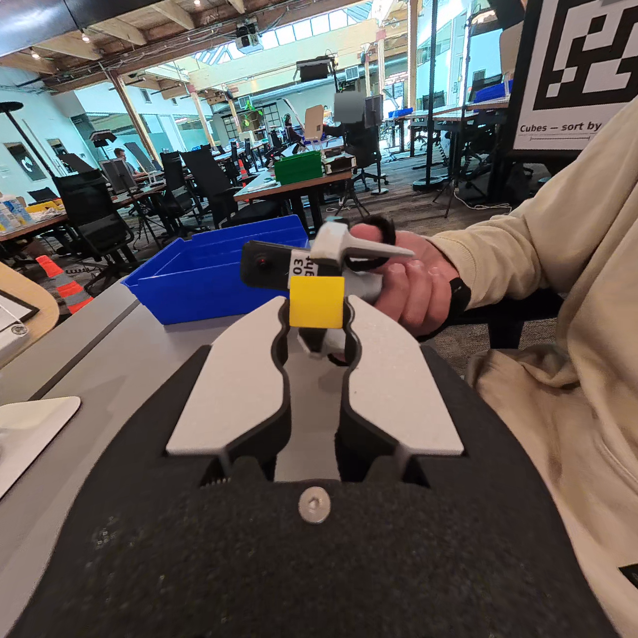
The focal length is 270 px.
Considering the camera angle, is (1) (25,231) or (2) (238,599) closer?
(2) (238,599)

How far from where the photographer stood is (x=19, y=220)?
2011 mm

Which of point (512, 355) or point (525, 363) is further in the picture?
point (512, 355)

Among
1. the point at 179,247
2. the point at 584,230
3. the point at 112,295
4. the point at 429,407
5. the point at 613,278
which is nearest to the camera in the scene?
the point at 429,407

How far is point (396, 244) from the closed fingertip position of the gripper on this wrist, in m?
0.114

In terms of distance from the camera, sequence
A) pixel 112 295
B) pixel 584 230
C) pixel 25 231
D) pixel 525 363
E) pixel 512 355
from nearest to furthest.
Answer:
pixel 584 230, pixel 525 363, pixel 512 355, pixel 112 295, pixel 25 231

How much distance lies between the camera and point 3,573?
224 millimetres

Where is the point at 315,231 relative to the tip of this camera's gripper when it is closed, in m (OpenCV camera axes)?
(-0.031, -0.899, 2.625)

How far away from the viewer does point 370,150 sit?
3.434 m

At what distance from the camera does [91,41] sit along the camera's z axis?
4.932 meters

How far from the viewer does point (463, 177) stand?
3.155 m

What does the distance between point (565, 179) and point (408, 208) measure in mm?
2989

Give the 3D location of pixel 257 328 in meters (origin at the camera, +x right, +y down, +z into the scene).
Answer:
(-0.023, 0.004, 0.102)

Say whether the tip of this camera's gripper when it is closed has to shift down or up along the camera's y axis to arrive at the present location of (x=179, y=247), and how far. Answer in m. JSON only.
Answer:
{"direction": "up", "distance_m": 0.152}

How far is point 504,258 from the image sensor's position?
0.340 m

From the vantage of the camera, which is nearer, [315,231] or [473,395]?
[473,395]

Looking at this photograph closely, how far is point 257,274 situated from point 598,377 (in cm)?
36.4

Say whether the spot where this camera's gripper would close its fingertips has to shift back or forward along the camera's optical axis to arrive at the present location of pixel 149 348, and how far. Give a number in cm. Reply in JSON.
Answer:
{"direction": "forward", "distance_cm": 31.4}

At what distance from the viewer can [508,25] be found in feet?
5.513

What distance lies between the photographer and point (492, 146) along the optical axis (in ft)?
9.122

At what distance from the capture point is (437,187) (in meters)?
3.436

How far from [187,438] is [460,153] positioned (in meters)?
3.554

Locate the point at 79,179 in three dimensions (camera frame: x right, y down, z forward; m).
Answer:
(-2.004, -1.168, 2.243)

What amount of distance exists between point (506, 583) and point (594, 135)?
2.394 feet

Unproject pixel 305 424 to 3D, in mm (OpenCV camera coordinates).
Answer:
(-14, 110, 280)

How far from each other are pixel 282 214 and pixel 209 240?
217.9 cm
